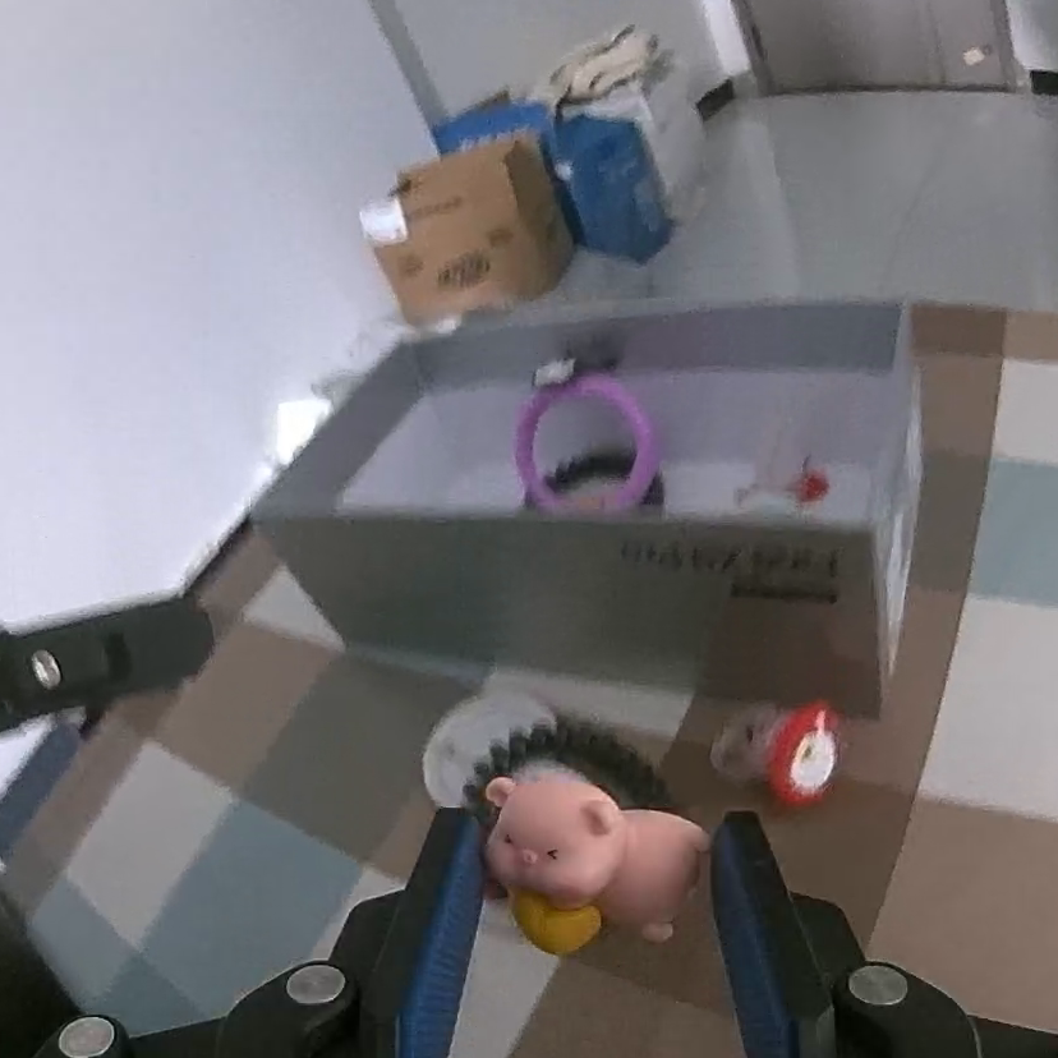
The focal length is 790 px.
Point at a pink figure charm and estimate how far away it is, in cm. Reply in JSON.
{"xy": [567, 845], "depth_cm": 11.0}
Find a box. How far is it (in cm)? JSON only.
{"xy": [398, 521], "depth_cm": 19.3}
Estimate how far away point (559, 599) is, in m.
0.194
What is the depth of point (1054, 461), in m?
0.217
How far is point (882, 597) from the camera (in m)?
0.155
